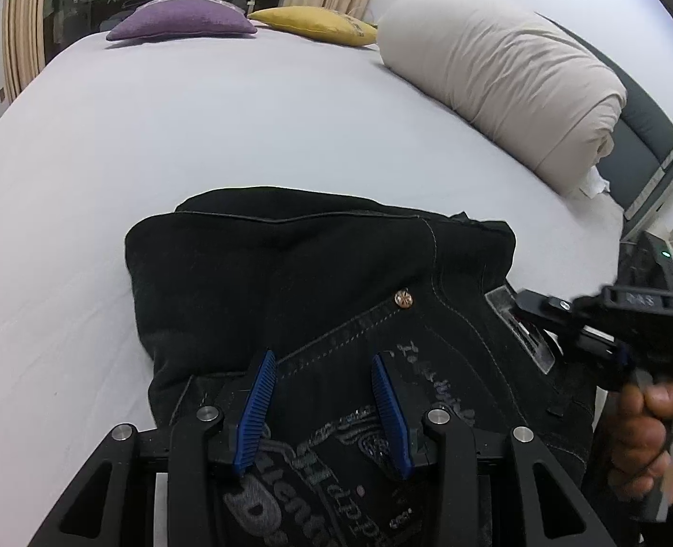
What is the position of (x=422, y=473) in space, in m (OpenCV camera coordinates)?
(0.022, 0.050, 0.059)

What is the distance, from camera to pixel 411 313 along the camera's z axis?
143mm

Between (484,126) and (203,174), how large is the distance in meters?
0.564

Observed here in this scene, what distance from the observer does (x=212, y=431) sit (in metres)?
0.066

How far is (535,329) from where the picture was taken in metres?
0.168

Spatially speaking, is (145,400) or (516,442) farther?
(145,400)

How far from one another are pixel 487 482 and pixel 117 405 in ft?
0.457

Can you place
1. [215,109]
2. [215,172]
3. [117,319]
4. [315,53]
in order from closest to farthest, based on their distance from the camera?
[117,319], [215,172], [215,109], [315,53]

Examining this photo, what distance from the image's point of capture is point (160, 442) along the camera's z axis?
0.062 m

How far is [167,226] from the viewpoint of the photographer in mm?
132

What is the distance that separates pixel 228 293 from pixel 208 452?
73mm

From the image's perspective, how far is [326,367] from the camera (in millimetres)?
116

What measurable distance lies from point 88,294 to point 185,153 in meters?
0.140

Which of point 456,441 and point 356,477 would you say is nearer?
point 456,441

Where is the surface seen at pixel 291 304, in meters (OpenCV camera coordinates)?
(-0.020, 0.013, 0.128)

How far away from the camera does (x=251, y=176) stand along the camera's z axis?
20.3cm

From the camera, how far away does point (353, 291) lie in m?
0.137

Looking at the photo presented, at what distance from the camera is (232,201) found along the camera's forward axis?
14.8cm

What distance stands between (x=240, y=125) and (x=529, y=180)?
19.40 inches

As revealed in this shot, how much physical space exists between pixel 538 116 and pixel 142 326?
0.613m

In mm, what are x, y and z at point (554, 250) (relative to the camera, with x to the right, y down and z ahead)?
(278, -35, 302)

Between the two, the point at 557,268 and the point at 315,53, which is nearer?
the point at 557,268

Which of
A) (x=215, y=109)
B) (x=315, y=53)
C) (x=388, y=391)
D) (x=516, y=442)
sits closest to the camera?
(x=516, y=442)
